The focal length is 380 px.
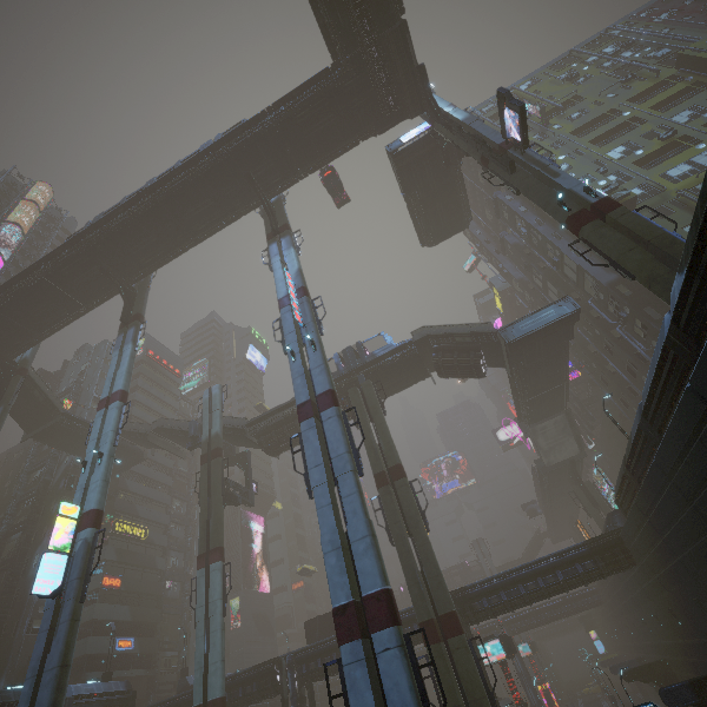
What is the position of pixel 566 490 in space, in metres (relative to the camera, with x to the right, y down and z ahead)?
(30.21, 19.58, 53.44)

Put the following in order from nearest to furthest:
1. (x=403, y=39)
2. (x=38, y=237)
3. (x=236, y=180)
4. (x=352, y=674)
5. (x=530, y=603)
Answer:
(x=352, y=674)
(x=530, y=603)
(x=403, y=39)
(x=236, y=180)
(x=38, y=237)

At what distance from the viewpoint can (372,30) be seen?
87.0ft

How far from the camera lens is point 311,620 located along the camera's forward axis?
35.0 m

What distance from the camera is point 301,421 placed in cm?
1828

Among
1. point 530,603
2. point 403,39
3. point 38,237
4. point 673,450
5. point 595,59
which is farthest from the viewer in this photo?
point 38,237

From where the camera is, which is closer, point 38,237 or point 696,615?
point 696,615

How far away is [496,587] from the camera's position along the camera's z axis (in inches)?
1022

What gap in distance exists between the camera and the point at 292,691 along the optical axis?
90.1 feet

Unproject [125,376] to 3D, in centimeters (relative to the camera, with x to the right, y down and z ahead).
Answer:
(-1719, 176, 2818)

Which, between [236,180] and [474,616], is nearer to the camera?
[474,616]

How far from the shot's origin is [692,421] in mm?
11499

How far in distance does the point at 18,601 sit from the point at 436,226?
56028 millimetres

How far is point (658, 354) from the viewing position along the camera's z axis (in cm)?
1274

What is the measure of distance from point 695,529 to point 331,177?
37.7m

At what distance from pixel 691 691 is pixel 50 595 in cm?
3026

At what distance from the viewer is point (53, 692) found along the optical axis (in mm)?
15562

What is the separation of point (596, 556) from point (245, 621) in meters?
57.1

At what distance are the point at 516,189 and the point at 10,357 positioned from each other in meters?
48.8

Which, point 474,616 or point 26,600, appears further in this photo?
point 26,600

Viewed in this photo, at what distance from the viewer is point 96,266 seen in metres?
33.6

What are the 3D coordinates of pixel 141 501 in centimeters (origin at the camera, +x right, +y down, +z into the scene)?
(-2941, 2059, 5156)

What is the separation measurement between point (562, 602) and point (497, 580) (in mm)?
30135
